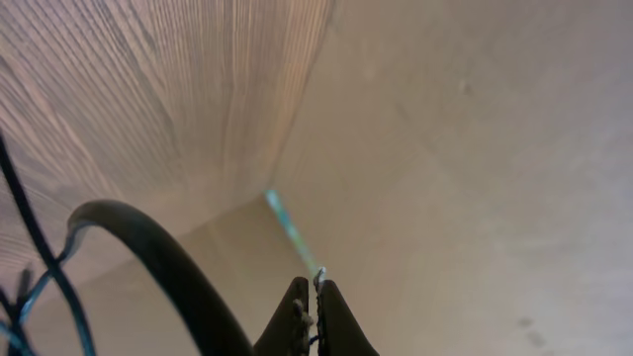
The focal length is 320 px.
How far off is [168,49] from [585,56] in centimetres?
40.9

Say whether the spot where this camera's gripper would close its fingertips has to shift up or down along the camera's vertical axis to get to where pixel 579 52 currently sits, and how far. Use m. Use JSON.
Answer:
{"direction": "up", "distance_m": 0.137}

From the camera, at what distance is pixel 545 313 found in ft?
1.303

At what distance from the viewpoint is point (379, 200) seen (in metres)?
0.586

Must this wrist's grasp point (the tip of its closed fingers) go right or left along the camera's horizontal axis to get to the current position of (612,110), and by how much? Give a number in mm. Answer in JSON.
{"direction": "right", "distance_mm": 242}

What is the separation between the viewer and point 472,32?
0.324m

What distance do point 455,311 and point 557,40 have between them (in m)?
0.441

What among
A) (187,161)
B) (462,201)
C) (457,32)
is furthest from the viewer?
(187,161)

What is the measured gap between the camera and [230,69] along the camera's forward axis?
46.0 centimetres

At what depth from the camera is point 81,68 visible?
12.95 inches

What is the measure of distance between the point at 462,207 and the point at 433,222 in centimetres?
6.7

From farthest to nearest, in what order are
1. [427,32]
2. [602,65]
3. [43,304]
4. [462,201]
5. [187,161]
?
1. [43,304]
2. [187,161]
3. [462,201]
4. [427,32]
5. [602,65]

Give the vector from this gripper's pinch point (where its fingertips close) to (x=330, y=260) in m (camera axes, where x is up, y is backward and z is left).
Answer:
(-0.200, -0.819, -0.038)

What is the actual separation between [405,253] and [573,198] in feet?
1.029

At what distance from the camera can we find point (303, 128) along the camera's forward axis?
2.319 ft

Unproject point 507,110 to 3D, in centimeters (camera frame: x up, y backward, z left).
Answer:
(7.0, -32.8, -19.6)

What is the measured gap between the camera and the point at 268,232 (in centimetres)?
107.8

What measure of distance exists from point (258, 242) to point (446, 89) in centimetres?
82.4

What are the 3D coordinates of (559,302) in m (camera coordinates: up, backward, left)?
(-0.146, -0.376, -0.285)

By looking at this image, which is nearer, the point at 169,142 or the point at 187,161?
the point at 169,142

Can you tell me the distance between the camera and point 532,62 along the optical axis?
11.48 inches

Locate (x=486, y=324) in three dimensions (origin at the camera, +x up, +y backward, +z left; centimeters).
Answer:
(-22.6, -49.2, -26.0)

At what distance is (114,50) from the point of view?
331 mm

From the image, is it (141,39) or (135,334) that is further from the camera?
(135,334)

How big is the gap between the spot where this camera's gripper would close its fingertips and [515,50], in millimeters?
316

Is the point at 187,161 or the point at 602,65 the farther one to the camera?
the point at 187,161

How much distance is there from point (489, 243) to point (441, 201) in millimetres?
81
